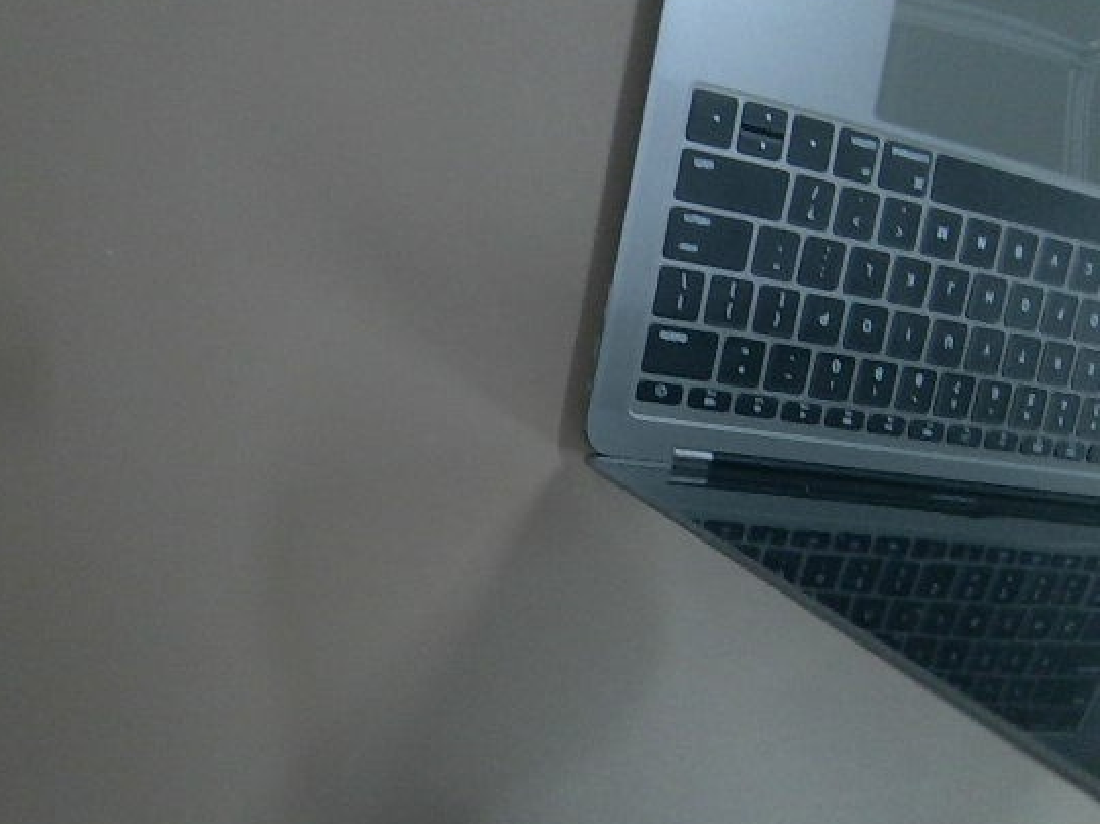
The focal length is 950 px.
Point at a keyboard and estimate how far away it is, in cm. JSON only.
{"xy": [866, 284], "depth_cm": 32.6}
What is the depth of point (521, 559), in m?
0.31
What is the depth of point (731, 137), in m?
0.30
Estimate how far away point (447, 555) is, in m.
0.30
